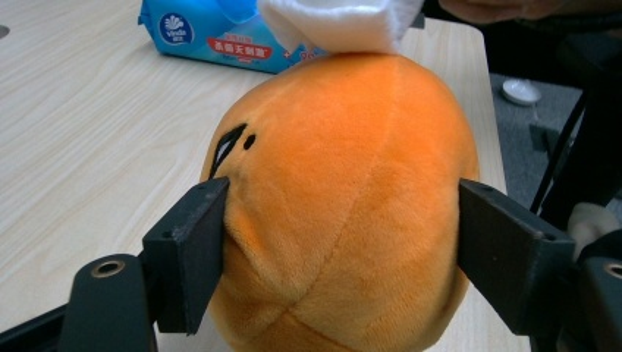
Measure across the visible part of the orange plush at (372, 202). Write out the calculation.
True size ≈ 5.7 cm
Endpoints: (226, 204), (457, 201)
Size in pixels = √((457 - 226)² + (204 - 201)²) = 231 px
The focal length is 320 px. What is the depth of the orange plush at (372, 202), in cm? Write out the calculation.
Depth = focal length × true size / size in pixels = 320 × 5.7 / 231 = 7.9 cm
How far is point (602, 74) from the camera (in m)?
0.273
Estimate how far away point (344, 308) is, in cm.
6.7
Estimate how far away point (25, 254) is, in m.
0.174
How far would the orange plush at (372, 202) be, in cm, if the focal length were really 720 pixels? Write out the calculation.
Depth = focal length × true size / size in pixels = 720 × 5.7 / 231 = 17.8 cm
